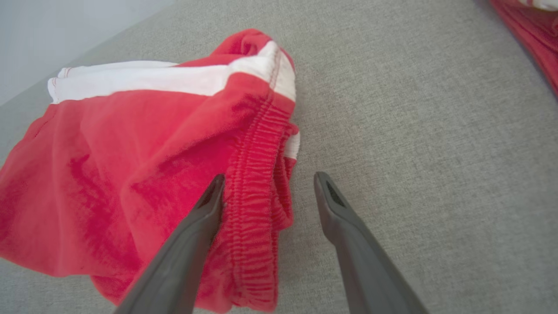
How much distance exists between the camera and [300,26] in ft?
0.498

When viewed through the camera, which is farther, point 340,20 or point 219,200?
point 340,20

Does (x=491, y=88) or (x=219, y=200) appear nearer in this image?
(x=219, y=200)

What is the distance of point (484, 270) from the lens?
0.098 m

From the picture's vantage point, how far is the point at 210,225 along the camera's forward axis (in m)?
0.084

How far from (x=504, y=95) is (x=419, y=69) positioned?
4.9 cm

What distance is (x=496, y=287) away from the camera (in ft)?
0.312

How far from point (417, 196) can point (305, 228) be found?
60 mm

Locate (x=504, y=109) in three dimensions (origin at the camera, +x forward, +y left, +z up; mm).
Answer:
(113, -125, 36)

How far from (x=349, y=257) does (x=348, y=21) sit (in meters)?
0.157

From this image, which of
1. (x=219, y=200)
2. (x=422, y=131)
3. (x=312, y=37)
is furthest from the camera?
(x=312, y=37)

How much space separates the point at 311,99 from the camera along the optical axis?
131 millimetres

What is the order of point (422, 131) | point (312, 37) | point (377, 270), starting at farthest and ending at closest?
point (312, 37) → point (422, 131) → point (377, 270)

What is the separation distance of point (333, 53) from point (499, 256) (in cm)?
14.5

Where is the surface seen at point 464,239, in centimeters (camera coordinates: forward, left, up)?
(10.2, -9.0, -3.2)

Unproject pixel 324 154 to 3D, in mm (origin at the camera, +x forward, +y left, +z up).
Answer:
(121, -25, 11)

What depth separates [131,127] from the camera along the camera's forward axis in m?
0.136

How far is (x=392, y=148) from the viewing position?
117 mm

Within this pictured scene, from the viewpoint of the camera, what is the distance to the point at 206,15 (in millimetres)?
177

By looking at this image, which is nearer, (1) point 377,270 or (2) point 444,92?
(1) point 377,270

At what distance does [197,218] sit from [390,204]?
9.3 cm

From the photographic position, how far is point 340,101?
0.128 m

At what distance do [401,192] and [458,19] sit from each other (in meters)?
0.125
